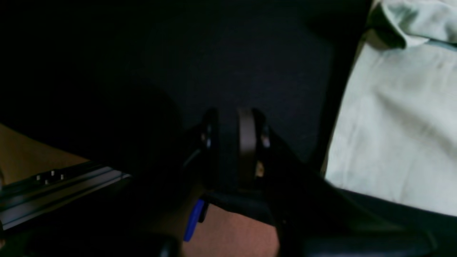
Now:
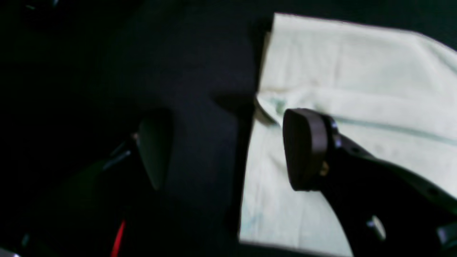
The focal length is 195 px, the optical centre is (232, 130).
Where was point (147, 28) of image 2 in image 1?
out of view
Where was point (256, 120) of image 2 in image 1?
[366, 45]
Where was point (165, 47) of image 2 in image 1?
out of view
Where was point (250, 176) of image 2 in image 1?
[346, 114]
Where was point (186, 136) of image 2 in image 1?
[270, 66]
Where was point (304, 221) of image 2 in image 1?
[410, 174]
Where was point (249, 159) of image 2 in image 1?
[347, 93]
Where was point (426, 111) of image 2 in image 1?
out of view
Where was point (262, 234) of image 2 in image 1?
[351, 181]
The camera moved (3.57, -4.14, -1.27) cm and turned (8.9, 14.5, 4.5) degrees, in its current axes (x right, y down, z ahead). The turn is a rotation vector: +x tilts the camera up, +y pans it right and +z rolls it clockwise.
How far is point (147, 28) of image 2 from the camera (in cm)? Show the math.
Same point in image 1: out of view, so can't triangulate
Estimated depth: about 22.4 cm
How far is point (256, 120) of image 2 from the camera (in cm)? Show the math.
Same point in image 1: (366, 45)
Lens distortion: small
With the camera's turn undone = (366, 45) rotated by (-8.9, -14.5, -4.5) degrees = (294, 80)
Disparity in y = 80 - 120 = -40 px
Pixels from centre = 80 - 130 = -50 px
Depth = (focal length * move down - pixels from centre * move ahead) / disparity = (195 * (-4.14) - (-50) * (-1.27)) / (-40) = (-807.3 - 63.5) / (-40) = -870.8 / (-40) = 21.8 cm
